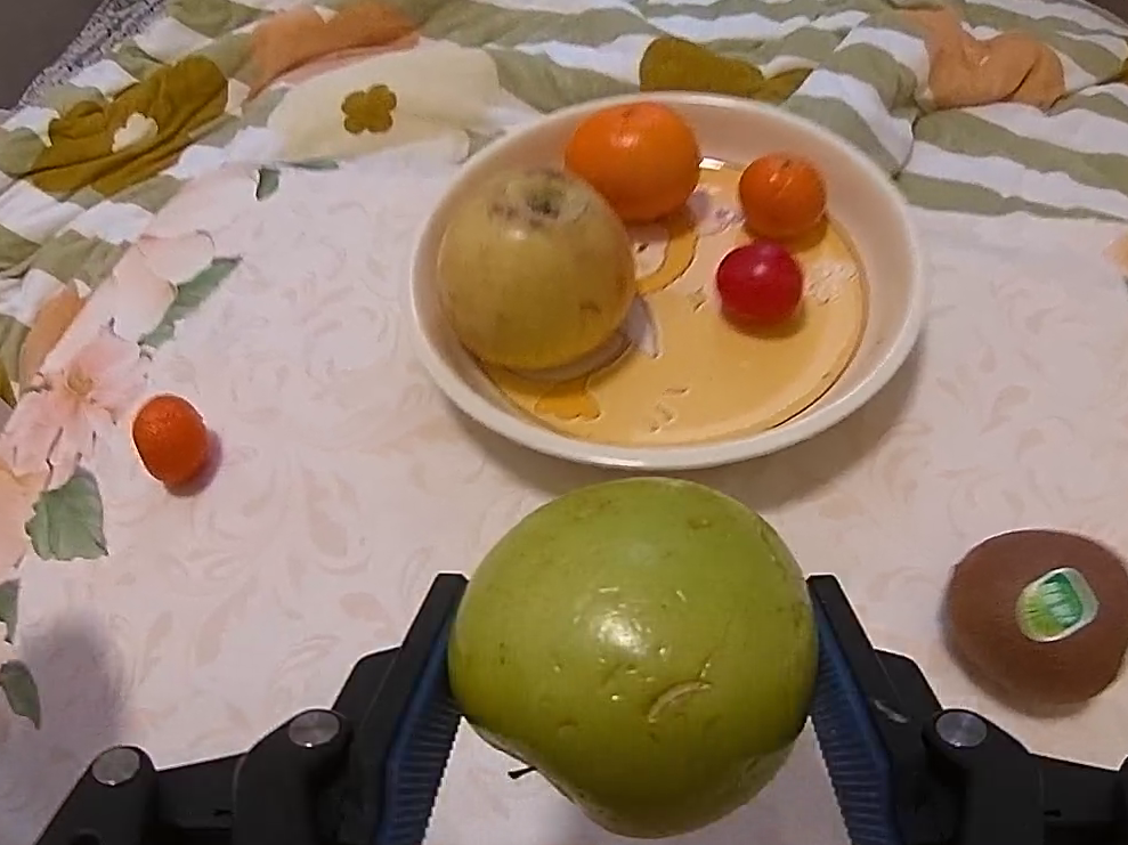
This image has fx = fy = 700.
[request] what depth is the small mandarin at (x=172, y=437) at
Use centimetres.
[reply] about 23.4 cm
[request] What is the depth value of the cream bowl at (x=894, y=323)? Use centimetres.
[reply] about 23.5 cm
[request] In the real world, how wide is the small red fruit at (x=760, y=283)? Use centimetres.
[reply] about 3.2 cm
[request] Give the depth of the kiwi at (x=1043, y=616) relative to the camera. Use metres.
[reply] about 0.163 m
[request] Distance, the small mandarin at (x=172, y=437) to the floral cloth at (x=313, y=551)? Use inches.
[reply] about 3.0 in
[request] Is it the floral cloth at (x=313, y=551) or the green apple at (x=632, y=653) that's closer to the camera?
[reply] the green apple
